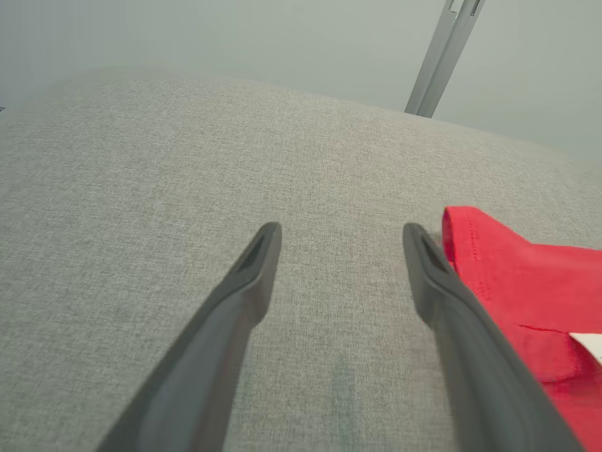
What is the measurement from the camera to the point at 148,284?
172 millimetres

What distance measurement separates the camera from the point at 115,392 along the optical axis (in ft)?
0.455

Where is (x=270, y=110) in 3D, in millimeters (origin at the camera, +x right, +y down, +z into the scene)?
(-32, -124, 324)

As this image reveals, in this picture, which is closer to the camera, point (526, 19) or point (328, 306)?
point (328, 306)

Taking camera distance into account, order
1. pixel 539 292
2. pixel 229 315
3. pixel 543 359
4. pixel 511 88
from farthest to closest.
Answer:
pixel 511 88
pixel 539 292
pixel 543 359
pixel 229 315

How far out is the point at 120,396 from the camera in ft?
0.452

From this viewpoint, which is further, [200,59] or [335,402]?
[200,59]

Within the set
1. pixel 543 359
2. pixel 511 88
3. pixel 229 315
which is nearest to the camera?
pixel 229 315

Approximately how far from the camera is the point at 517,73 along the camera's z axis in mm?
598

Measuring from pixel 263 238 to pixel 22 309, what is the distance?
14.3 centimetres

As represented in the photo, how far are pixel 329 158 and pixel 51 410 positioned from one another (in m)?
0.234

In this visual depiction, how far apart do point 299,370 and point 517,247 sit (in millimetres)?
168

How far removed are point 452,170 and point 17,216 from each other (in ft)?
1.113

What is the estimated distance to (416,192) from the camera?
0.253 meters

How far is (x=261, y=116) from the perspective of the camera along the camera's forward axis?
310mm

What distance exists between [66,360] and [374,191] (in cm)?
21.4

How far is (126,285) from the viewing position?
0.561ft

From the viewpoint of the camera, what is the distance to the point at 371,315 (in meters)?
0.173

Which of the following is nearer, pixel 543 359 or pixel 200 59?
pixel 543 359

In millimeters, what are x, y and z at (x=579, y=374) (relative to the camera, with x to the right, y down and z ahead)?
(153, 83, 150)

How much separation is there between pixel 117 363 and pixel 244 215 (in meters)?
0.106

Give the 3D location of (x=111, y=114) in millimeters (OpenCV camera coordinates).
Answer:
(-170, -101, 283)

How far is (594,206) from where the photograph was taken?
0.281 m
